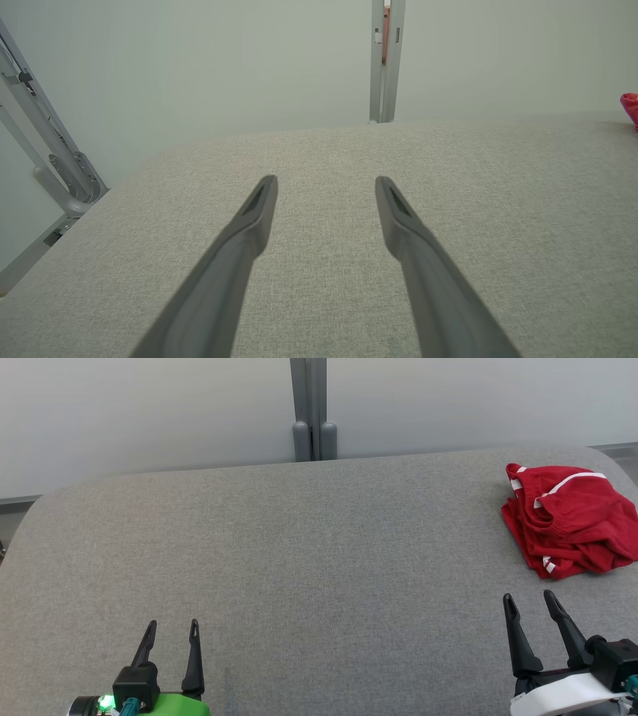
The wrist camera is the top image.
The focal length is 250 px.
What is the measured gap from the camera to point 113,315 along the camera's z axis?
195 mm

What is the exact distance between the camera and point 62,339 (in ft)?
0.597

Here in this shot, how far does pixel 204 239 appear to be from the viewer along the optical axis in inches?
9.80

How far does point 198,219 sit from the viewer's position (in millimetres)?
274

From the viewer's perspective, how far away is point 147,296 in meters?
0.205

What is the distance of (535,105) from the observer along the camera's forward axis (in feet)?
2.455

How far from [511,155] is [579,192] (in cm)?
8.3

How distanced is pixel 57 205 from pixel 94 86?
400 millimetres

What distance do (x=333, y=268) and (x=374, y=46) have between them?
0.642 m

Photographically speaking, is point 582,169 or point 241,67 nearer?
point 582,169

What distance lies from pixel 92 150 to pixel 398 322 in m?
1.058

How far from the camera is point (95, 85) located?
26.71 inches

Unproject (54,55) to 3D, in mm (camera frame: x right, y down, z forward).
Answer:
(-741, -346, 623)

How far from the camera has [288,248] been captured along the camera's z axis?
23.0 cm

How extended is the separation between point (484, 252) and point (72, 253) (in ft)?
1.361

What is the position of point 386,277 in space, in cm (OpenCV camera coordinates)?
(5.5, 8.0, 20.0)

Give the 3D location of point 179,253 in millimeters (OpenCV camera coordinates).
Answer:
(-136, 74, 237)

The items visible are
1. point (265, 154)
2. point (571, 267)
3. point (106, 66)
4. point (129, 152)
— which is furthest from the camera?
point (129, 152)

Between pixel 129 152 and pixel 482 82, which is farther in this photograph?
pixel 129 152

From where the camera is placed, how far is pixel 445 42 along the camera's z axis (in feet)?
2.094

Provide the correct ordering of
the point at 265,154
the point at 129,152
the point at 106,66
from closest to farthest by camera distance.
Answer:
the point at 265,154, the point at 106,66, the point at 129,152

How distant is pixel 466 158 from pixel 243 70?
612 millimetres

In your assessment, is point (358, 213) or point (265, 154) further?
point (265, 154)
